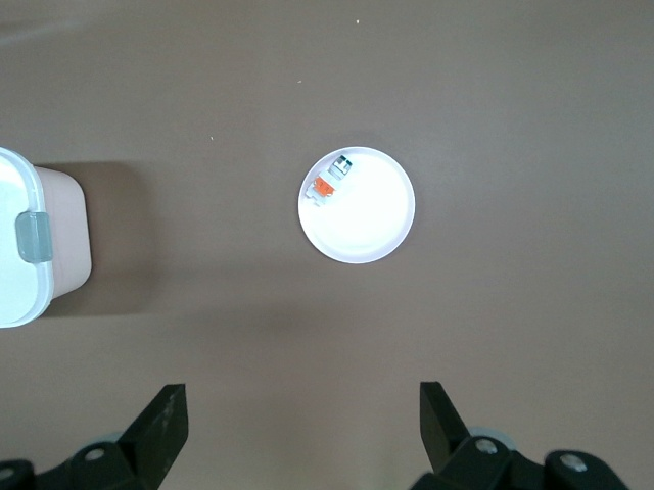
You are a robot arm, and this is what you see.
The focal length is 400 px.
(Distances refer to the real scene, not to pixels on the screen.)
Q: I'd like to know the distance between the spot at pixel (258, 284) and the spot at pixel (353, 389).
A: Roughly 0.242 metres.
Q: Tell me the distance from the viewpoint to the spot at pixel (601, 261).
A: Roughly 0.638 metres.
Q: How far into the scene is the spot at pixel (420, 44), counting from the camera?
A: Roughly 0.611 metres.
Q: How far into the scene is the spot at pixel (258, 284), counting from the camera?
A: Roughly 0.660 metres.
Q: depth from camera for the spot at pixel (212, 37)
A: Roughly 0.619 metres.
Q: Estimate how far the spot at pixel (420, 44) lies from the spot at pixel (62, 335) in the physical scene.
A: Roughly 0.768 metres.
Q: Distance between the spot at pixel (601, 261) and the spot at pixel (272, 60) please
A: Roughly 0.621 metres.
Q: The spot at pixel (272, 60) — depth?
A: Roughly 0.620 metres.
